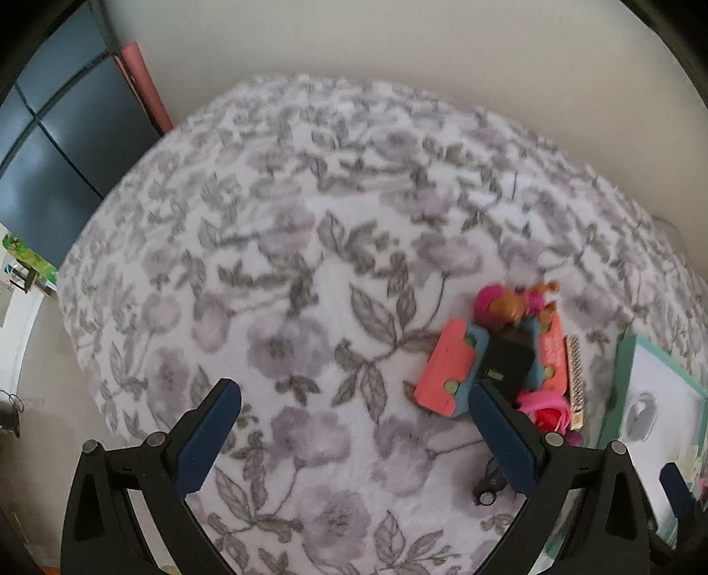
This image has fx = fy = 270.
the point at [459, 417] distance to camera: 0.188 m.
range to the point at [163, 250]: 0.283 m.
depth at the point at [503, 252]: 0.234 m.
the point at [418, 473] distance to camera: 0.175 m.
the point at [205, 179] depth (from camera): 0.326 m.
the point at [205, 179] / the point at [357, 114] distance: 0.249 m.
real distance the point at [459, 417] to the point at [503, 252]: 0.161 m.
the point at [357, 114] range from camera: 0.348 m.
